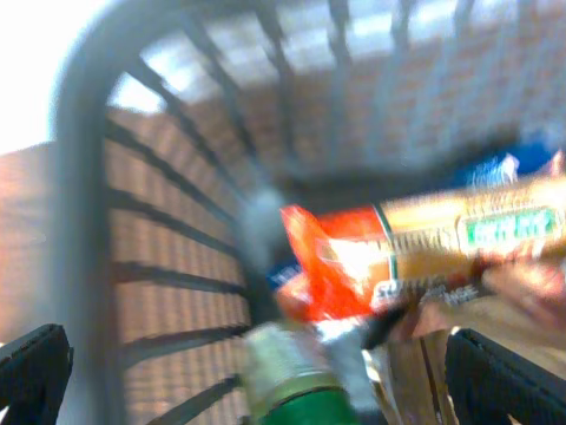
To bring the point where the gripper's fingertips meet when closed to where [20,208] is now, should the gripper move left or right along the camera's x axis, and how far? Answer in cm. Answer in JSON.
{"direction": "left", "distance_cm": 32.9}

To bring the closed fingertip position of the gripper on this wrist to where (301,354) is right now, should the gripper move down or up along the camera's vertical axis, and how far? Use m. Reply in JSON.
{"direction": "down", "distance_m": 0.063}

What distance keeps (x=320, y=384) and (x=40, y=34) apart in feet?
1.250

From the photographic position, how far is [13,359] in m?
0.072

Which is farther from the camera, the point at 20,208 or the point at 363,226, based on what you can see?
the point at 20,208

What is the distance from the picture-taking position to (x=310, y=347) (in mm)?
272

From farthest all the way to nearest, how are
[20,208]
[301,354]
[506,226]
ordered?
[20,208] → [506,226] → [301,354]

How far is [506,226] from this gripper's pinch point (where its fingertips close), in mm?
262

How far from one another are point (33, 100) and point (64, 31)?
11.8 centimetres

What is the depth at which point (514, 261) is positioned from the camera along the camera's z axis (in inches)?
11.32

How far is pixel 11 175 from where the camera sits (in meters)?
0.482

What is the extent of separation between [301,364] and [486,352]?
18.5cm

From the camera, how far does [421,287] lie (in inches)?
11.64

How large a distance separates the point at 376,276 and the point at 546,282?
0.367 ft

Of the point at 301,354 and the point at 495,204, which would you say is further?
the point at 495,204

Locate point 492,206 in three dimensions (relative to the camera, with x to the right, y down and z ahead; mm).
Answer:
(156, -5, 296)

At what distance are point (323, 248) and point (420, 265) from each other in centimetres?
7.2

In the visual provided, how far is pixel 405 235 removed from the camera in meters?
0.290

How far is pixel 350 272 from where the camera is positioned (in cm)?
29.2

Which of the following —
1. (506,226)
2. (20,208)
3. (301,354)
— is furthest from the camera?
(20,208)

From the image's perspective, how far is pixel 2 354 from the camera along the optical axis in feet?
0.235

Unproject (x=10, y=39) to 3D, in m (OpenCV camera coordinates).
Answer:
(-0.253, -0.160, 0.335)

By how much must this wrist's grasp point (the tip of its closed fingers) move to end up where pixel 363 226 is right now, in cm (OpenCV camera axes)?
(6.7, -2.4, 19.8)

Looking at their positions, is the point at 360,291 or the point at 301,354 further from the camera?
the point at 360,291

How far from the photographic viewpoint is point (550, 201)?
0.296 m

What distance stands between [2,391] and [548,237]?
1.097 feet

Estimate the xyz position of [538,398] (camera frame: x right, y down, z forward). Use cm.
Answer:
(4.3, 3.2, 6.7)
